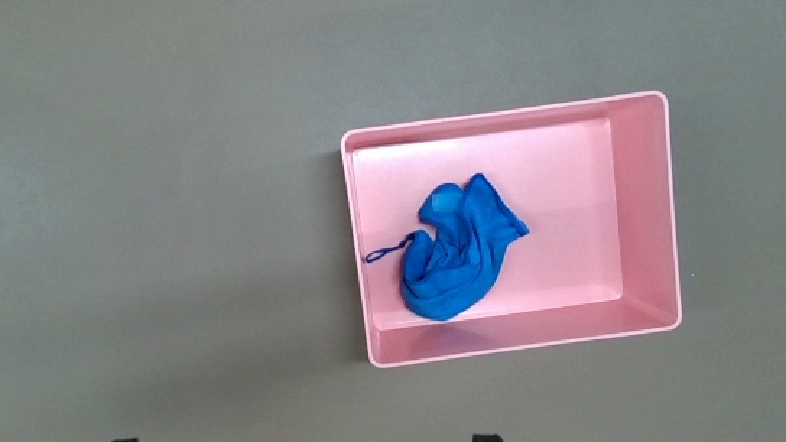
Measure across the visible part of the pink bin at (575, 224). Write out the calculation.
True span ≈ 33.2 cm
Opposite edges: (355, 250), (672, 210)
Apparent span = √((672 − 355)² + (250 − 210)²) = 320 px
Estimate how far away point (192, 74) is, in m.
0.631
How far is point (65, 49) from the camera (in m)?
0.628
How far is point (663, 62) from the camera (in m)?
0.629
